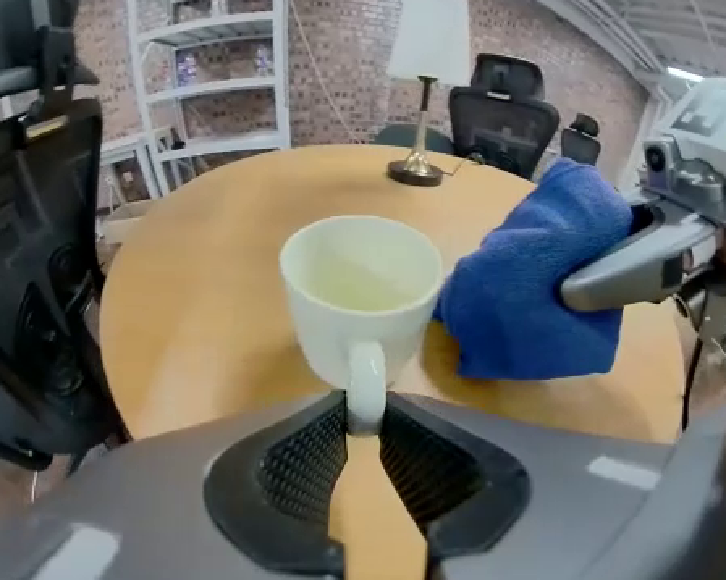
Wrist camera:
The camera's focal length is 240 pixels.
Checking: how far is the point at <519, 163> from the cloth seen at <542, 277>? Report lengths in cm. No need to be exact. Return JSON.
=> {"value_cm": 113}
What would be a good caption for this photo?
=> Two robot grippers work over a round wooden table, one holding a mug and the other a cloth.
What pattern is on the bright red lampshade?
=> The lampshade is white and plain, not red.
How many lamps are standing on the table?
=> There is one lamp on the table.
